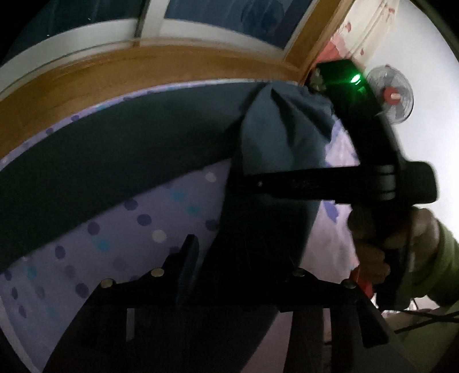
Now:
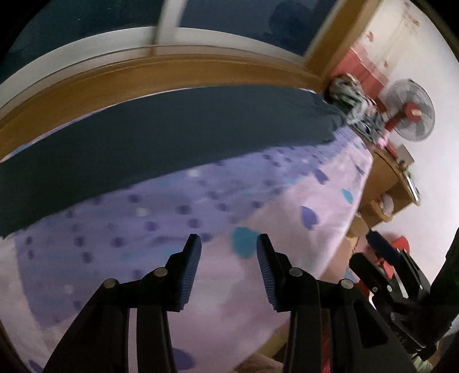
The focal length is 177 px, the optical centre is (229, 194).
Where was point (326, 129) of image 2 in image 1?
[327, 124]
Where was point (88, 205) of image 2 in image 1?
hidden
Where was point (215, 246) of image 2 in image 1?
hidden
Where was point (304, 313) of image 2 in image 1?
on the gripper
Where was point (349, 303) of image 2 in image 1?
on the gripper
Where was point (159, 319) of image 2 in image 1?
on the gripper
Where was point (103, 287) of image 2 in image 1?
on the gripper
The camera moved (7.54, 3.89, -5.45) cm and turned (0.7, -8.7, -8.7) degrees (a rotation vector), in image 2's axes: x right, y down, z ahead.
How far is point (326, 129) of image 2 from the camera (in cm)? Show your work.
In image 1: (327, 124)
Lens distortion: too large to triangulate
Depth ≈ 39.1 cm
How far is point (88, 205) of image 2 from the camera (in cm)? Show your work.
In image 1: hidden, so can't triangulate
Depth ≈ 15.6 cm
